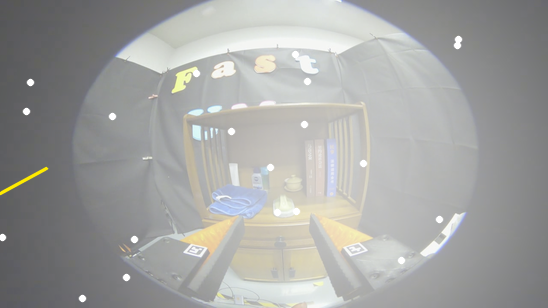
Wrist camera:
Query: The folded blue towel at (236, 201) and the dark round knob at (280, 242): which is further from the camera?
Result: the folded blue towel
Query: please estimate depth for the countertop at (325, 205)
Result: 46.9 centimetres
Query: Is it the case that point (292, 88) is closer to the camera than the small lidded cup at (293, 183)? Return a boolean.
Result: false
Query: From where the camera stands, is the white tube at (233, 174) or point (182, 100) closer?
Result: the white tube at (233, 174)
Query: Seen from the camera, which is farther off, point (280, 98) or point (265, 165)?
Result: point (280, 98)
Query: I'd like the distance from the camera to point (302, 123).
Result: 68.6 centimetres
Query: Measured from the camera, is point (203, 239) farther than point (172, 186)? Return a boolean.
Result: false
